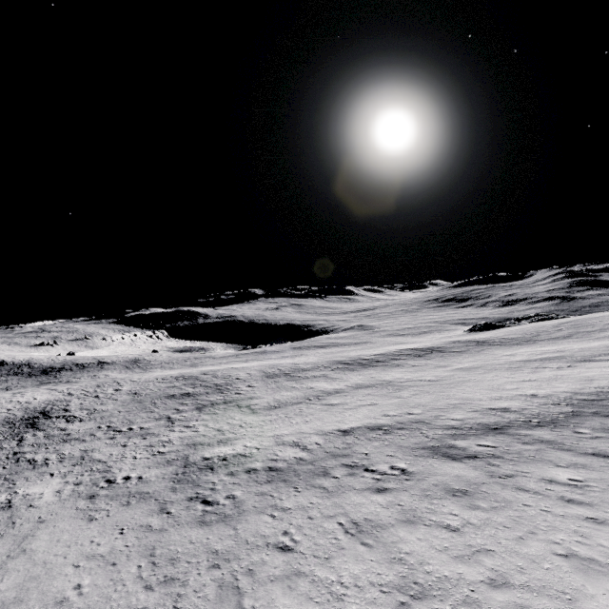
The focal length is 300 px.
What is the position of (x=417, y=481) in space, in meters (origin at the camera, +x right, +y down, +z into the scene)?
(4.62, 7.23, 12.48)

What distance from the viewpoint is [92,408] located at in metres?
35.8

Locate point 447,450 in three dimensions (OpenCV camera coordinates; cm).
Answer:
(690, 703, 1466)

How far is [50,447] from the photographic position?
84.6ft

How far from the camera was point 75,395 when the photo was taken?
41.4 meters

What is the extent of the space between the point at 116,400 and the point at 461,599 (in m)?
42.0

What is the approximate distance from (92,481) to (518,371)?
34.7m

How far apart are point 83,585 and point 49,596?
3.18 feet

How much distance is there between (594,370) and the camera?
79.3 feet

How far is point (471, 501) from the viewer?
10594 millimetres

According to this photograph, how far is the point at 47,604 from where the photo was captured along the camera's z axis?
30.8 ft

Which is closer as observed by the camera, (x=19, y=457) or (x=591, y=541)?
(x=591, y=541)

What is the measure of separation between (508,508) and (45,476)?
2710cm

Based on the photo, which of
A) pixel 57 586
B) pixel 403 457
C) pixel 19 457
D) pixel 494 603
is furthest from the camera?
pixel 19 457

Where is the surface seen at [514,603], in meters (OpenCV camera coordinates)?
(4.71, 6.71, 6.83)

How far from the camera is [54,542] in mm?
12906

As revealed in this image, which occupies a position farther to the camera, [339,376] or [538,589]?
[339,376]

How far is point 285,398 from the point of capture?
32.8 meters

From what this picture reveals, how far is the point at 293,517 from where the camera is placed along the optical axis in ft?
37.7

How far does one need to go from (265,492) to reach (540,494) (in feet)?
34.7

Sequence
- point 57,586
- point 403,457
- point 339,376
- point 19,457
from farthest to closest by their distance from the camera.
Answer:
point 339,376 → point 19,457 → point 403,457 → point 57,586

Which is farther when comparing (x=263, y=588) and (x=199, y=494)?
(x=199, y=494)

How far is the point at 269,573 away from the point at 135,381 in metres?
47.9
